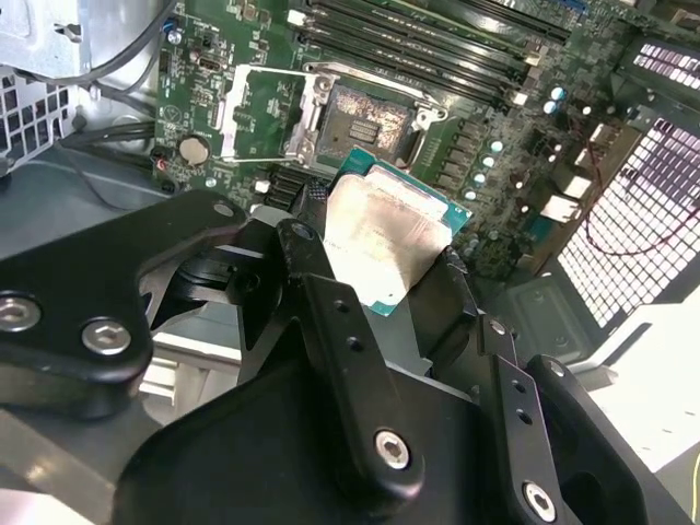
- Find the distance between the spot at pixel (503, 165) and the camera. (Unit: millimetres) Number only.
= 319
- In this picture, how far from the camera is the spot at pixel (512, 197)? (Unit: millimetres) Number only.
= 334
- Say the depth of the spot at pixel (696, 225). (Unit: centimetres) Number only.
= 21.9
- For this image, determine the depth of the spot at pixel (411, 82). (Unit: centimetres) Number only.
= 28.6
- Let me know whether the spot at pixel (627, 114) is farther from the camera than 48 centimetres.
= No
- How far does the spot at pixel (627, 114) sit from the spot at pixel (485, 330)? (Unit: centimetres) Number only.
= 24.8
